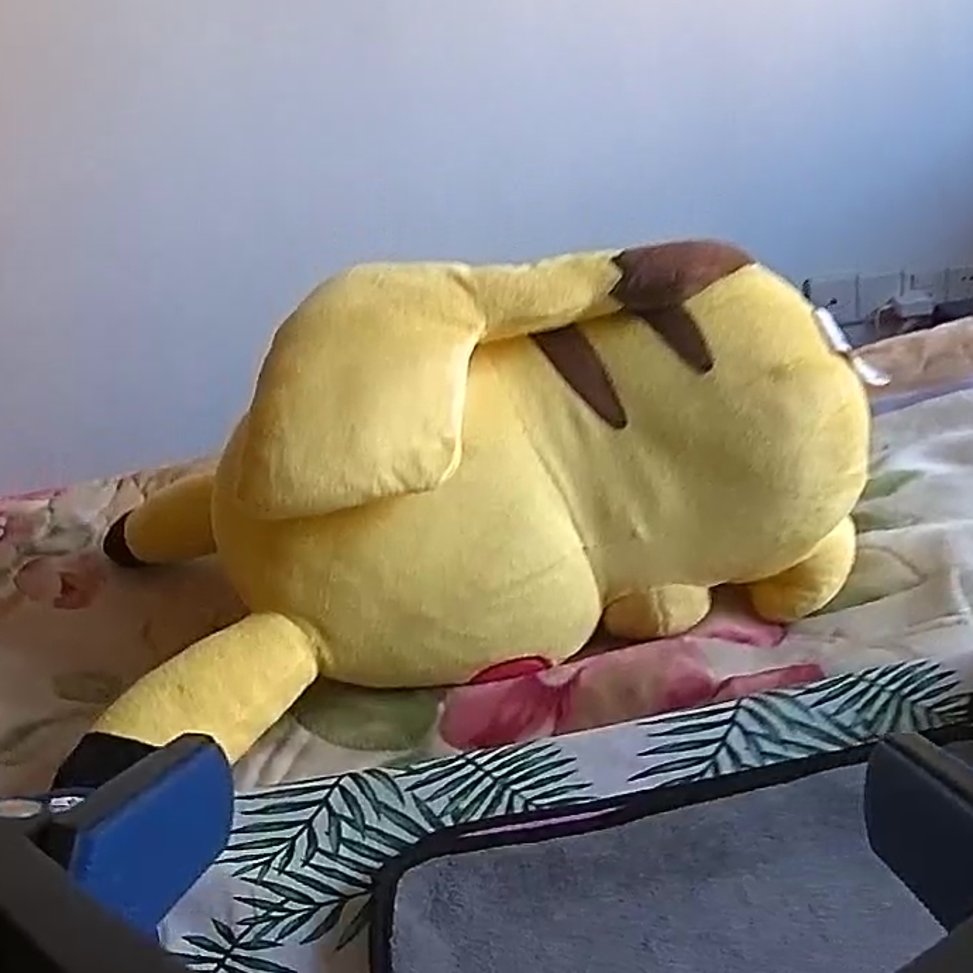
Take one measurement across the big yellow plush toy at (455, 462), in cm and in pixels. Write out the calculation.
Actual size ≈ 22.3 cm
Opposite edges: (407, 264), (505, 661)
Size in pixels = sqrt((505 - 407)^2 + (661 - 264)^2) = 409 px
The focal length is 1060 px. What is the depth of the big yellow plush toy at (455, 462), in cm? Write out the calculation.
Distance from the camera = focal length * actual size / size in pixels = 1060 * 22.3 / 409 = 57.8 cm
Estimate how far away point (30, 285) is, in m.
1.454
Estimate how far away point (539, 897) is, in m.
0.405
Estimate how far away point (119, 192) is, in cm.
141.9
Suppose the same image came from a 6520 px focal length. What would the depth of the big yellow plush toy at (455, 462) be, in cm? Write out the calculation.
Distance from the camera = focal length * actual size / size in pixels = 6520 * 22.3 / 409 = 355.5 cm
